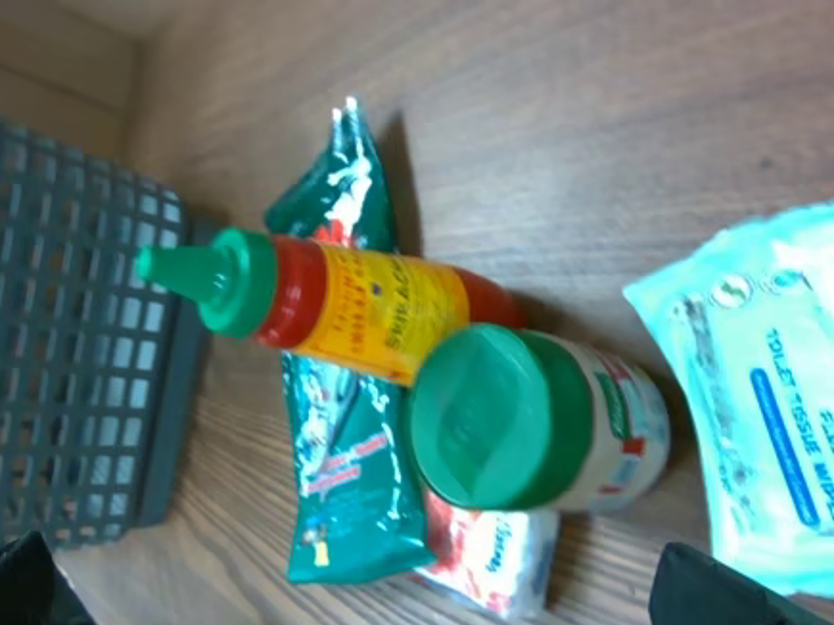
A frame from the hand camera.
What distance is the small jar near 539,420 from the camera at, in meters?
I'd say 0.198 m.
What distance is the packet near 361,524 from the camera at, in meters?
I'd say 0.327 m.
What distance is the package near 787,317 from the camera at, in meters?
I'd say 0.195 m.
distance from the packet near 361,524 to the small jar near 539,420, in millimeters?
It comes to 156 mm.
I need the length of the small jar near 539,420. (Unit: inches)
Probably 3.8 in.
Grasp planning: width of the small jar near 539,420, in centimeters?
Somewhere near 5.8 cm.
